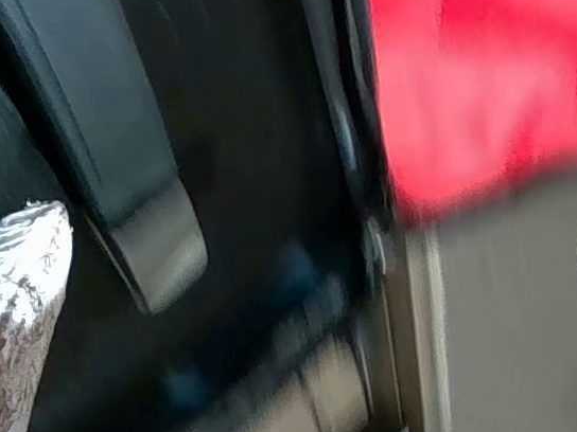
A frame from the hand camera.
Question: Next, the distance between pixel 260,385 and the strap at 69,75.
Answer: 11.9 centimeters

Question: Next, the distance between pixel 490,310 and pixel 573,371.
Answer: 6.8 centimeters

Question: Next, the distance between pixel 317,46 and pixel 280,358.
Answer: 11.2 centimeters

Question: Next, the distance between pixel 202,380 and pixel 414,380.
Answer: 39.4 centimeters

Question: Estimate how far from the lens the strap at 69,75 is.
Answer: 17.5 centimeters

